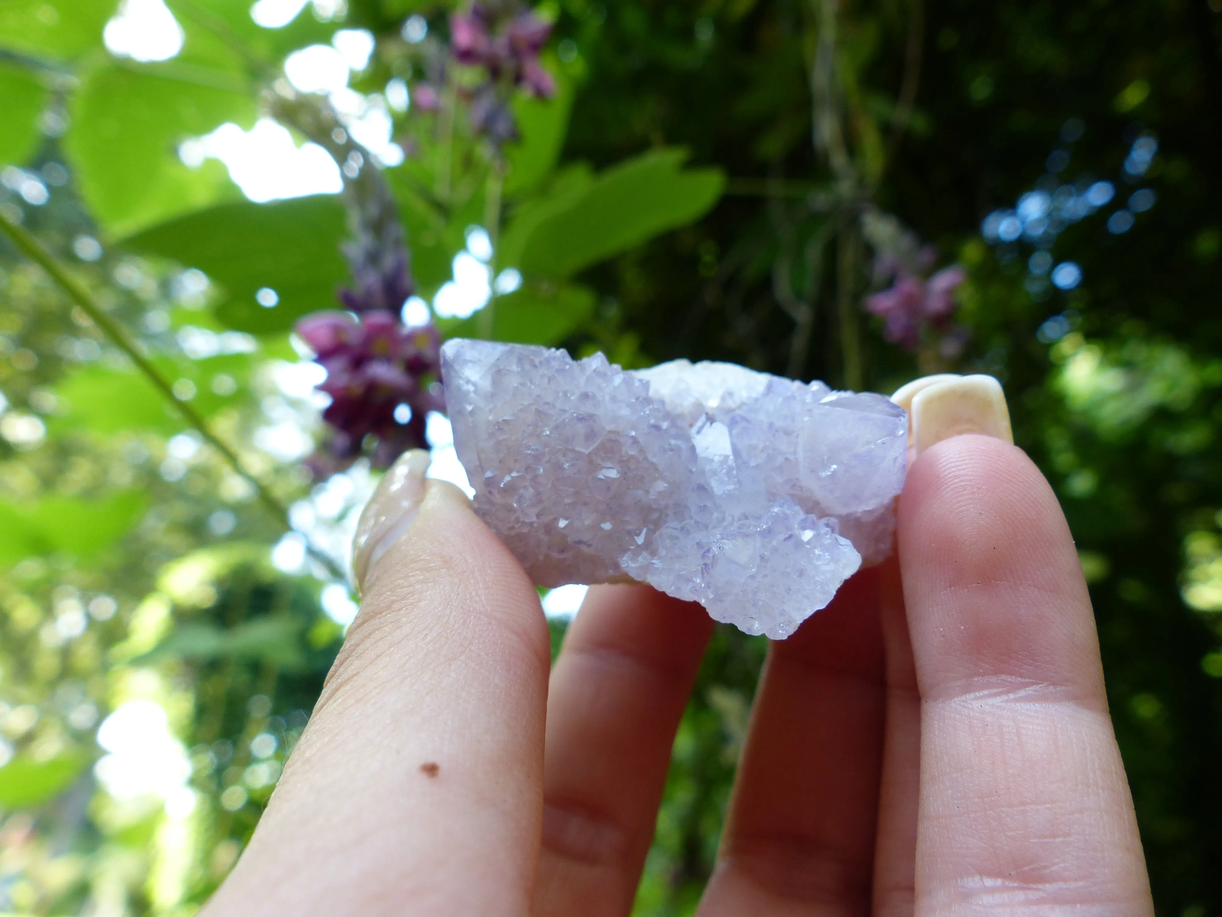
Input: I'm curious how wide the purple flower located at (374, 382) is. I need it in mm. No need to be exact. Digits only.
Output: 41
Input: I'd like the distance from the camera to the purple flower located at (374, 382). I need it in mm. No need to be exact. Digits only.
Output: 237
